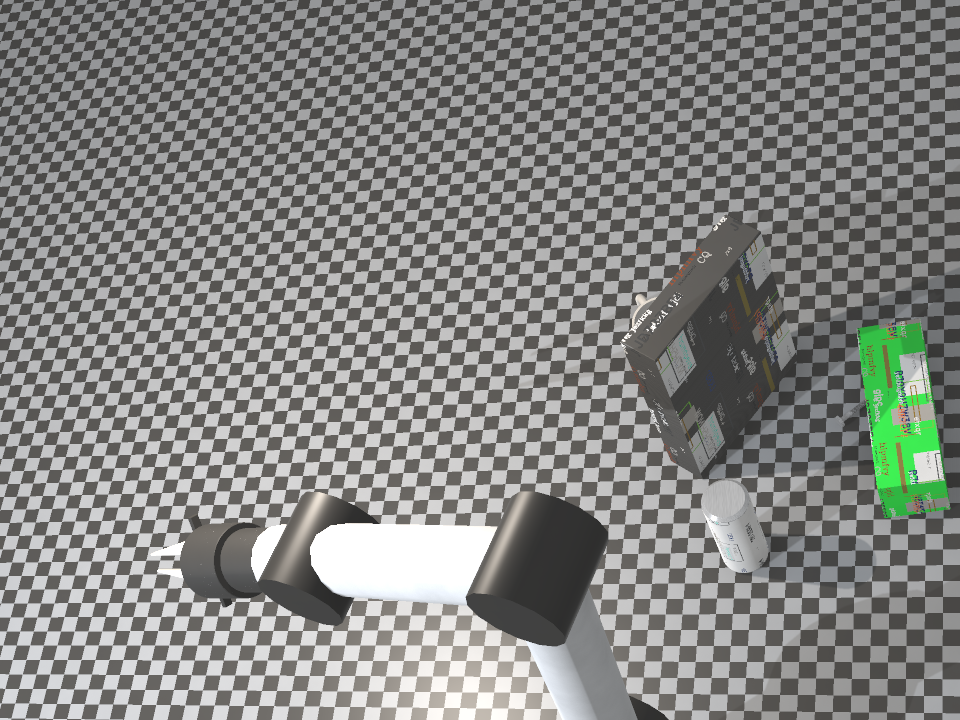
Is point 625,34 nearer the camera than point 931,466, or is it the reverse?
=> point 931,466
Is point 145,78 further away from the camera than the box at pixel 712,346? True or false?
=> true
At what distance from the camera does point 729,560 appear? Round it.
=> roughly 7 feet
